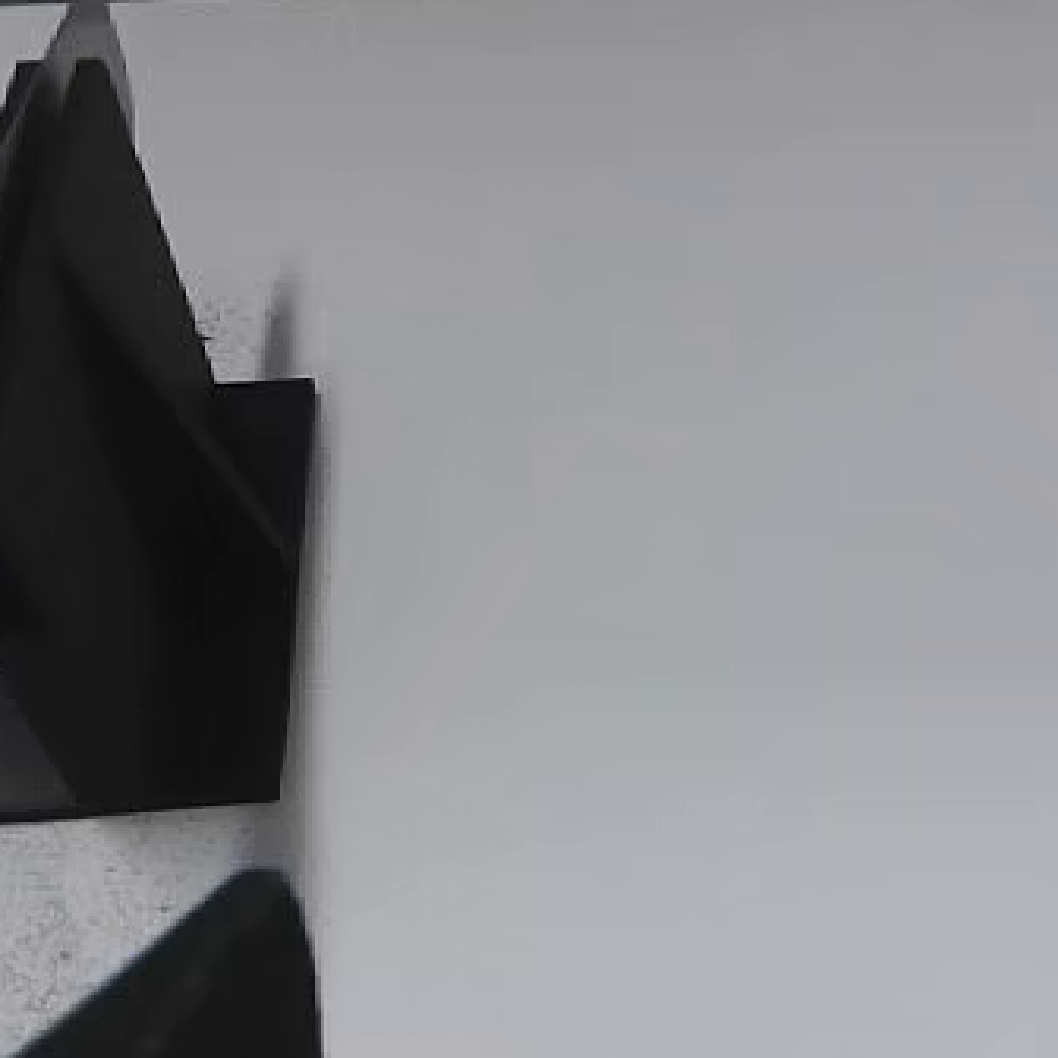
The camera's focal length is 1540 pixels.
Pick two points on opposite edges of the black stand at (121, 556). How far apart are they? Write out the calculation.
True size ≈ 16.8 cm
Edges: (99, 815), (152, 206)
Apparent size = √((152 − 99)² + (815 − 206)²) = 611 px
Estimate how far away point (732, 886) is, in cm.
38.9
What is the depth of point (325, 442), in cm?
48.0
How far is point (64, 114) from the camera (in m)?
0.376
